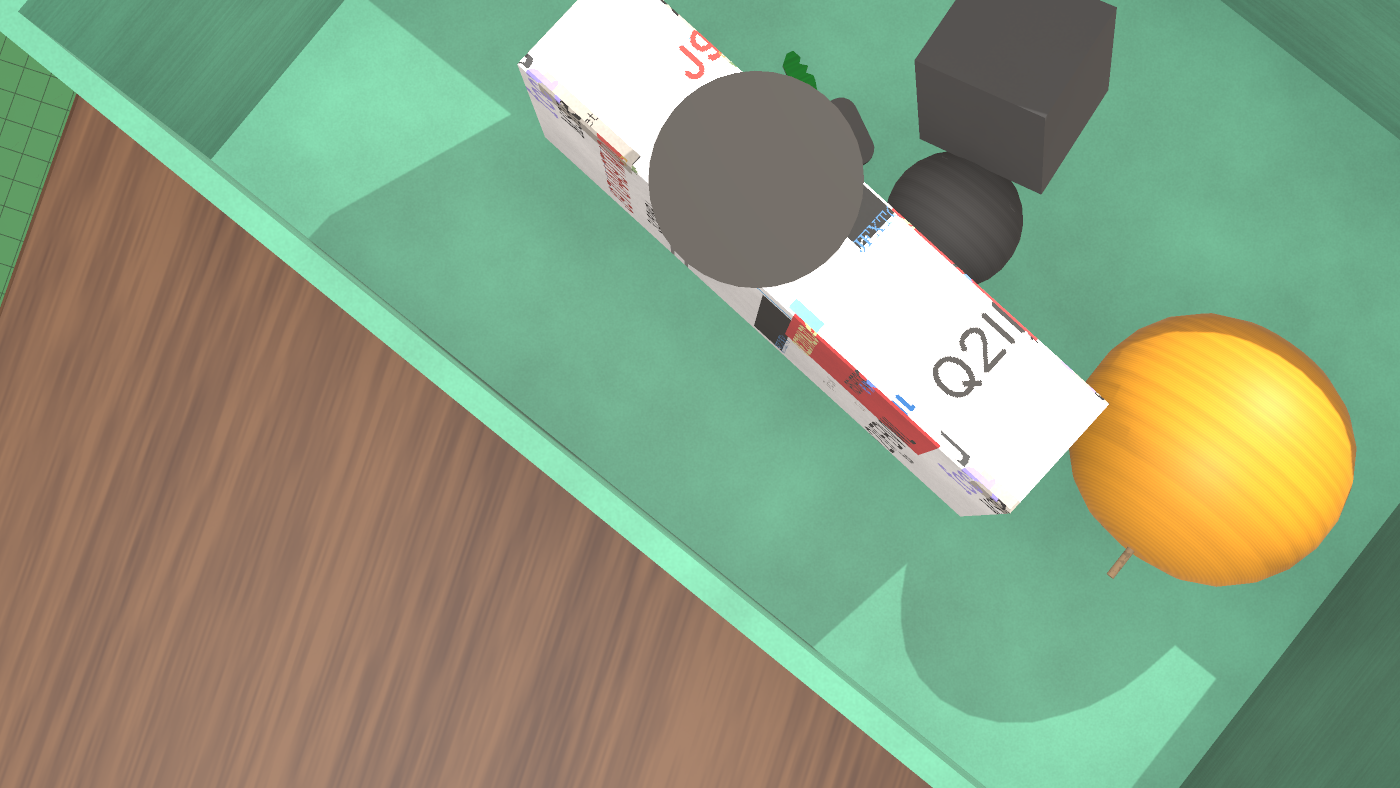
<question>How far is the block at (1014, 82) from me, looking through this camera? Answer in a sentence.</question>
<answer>The camera is separated from the block at (1014, 82) by 51.0 cm.</answer>
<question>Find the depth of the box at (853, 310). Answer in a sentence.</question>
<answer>The z-distance from the camera to the box at (853, 310) is 48.8 cm.</answer>
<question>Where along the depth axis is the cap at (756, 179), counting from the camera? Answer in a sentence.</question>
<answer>Seen from the camera, the cap at (756, 179) lies at a depth of 46.2 cm.</answer>
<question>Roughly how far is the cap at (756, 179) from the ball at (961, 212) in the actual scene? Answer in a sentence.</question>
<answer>The ball at (961, 212) lies at a distance from the cap at (756, 179) of about 10.2 cm.</answer>
